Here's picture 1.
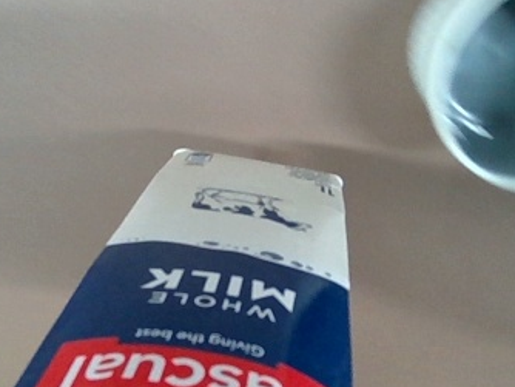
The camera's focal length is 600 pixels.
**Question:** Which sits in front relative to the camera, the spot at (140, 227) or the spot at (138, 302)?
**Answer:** spot at (138, 302)

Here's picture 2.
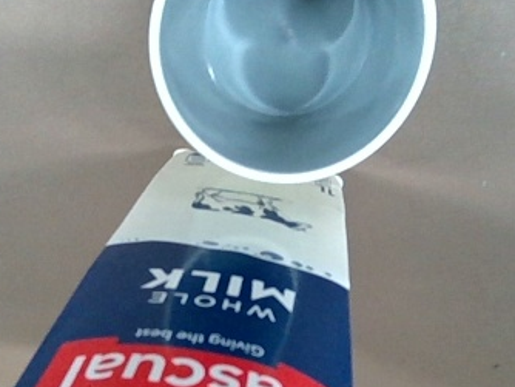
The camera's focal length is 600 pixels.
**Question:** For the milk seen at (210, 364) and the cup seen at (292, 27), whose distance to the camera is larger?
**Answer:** cup

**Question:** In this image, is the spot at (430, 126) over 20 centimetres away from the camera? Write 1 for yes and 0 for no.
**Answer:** 1

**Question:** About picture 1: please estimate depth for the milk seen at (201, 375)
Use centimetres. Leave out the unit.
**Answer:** 10.1

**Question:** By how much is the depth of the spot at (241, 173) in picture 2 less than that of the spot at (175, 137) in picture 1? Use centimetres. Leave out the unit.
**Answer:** 15.4

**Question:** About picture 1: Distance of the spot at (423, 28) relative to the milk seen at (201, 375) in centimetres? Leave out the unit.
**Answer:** 23.7

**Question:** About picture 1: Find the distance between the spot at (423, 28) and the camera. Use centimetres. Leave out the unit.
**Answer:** 29.3

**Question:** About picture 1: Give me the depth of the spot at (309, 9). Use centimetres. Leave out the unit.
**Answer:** 30.6

